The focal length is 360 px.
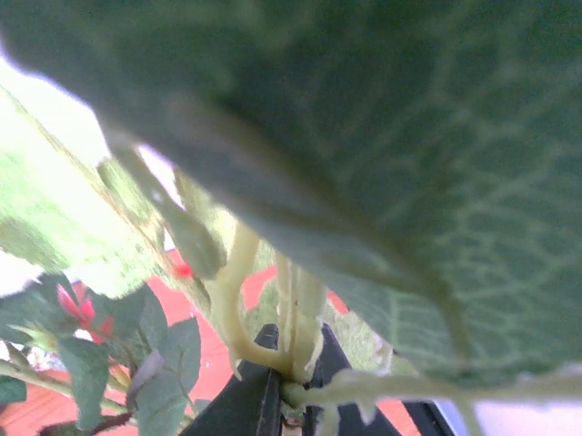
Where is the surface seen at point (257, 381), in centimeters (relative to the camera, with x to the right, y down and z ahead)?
(-0.7, 3.3, 7.1)

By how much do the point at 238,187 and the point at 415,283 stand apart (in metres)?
0.033

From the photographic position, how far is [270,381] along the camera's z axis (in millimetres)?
71

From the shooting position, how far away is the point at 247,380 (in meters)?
0.071

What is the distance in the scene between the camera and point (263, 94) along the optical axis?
0.048 m

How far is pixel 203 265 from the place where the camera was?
0.087 m

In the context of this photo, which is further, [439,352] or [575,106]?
[439,352]

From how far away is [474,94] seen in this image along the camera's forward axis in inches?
1.73

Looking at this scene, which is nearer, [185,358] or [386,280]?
[386,280]

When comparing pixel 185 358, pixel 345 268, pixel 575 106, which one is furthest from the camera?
pixel 185 358

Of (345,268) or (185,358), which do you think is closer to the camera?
(345,268)

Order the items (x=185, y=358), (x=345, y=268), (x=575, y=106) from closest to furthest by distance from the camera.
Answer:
(x=575, y=106) < (x=345, y=268) < (x=185, y=358)

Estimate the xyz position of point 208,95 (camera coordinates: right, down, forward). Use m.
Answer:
(-0.011, -0.017, 0.049)

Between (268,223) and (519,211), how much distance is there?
3.7cm

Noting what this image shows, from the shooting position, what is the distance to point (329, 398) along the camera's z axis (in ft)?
0.224

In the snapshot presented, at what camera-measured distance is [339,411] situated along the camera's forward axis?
6.4cm

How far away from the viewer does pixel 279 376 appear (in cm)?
7.7

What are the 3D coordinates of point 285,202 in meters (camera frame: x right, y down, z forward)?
(-0.001, -0.002, 0.056)

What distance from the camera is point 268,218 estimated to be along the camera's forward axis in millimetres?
59

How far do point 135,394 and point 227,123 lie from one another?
137mm

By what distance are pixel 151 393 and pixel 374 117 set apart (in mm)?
154
